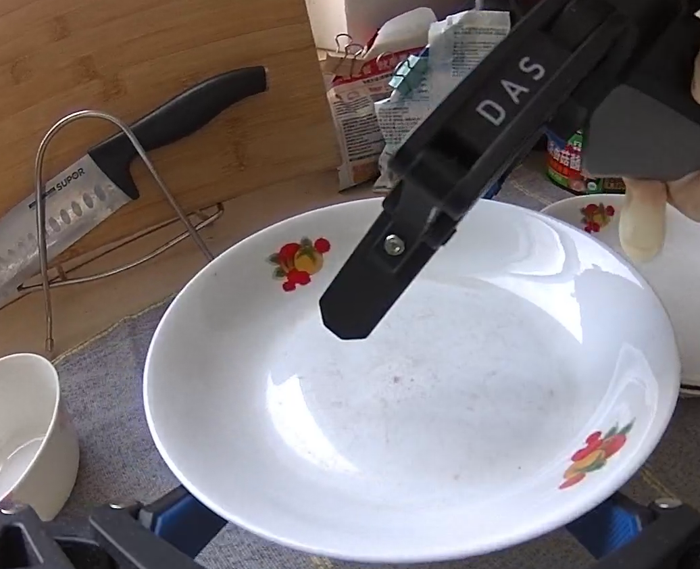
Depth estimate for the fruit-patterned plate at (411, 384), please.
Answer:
16.9 centimeters
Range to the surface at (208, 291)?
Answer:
18.7 centimeters
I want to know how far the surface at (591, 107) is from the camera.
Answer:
14.4 centimeters
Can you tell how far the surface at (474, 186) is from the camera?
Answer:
9.8 centimeters
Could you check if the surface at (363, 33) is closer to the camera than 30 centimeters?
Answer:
No
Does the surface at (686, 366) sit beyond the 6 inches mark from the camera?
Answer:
Yes
